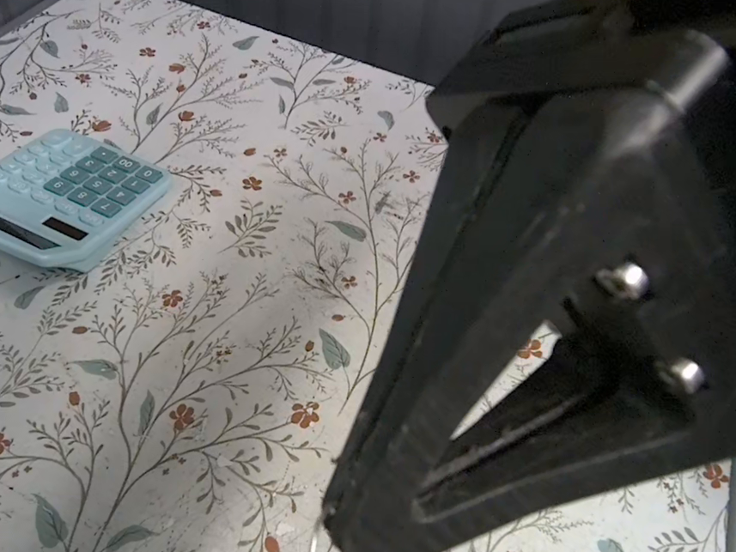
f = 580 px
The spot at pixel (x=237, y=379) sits 36.4 centimetres from the camera.
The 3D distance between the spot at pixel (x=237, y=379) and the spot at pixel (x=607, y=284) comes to 30.4 centimetres.
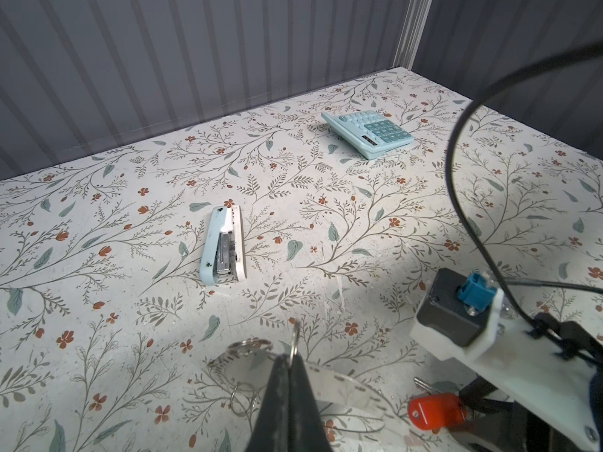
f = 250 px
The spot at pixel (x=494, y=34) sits 57.6 centimetres from the camera.
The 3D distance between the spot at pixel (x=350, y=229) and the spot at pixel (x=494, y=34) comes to 56.9 centimetres.
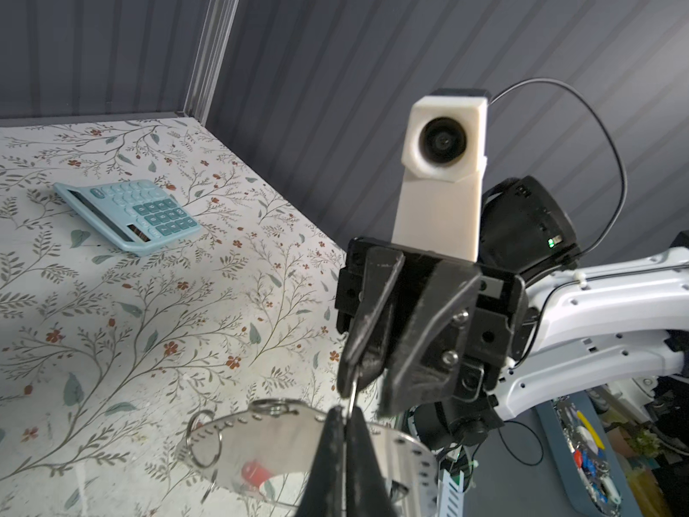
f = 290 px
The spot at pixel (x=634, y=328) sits 27.7 centimetres from the camera.
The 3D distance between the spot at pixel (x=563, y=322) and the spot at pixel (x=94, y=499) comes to 43.9 centimetres.
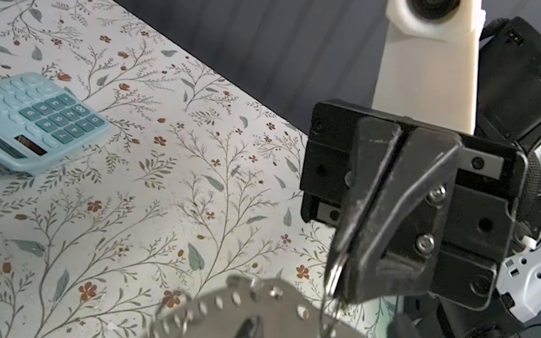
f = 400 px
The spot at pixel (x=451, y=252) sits 18.2 centimetres from the camera.
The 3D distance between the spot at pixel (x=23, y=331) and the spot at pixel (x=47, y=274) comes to 4.8 centimetres.
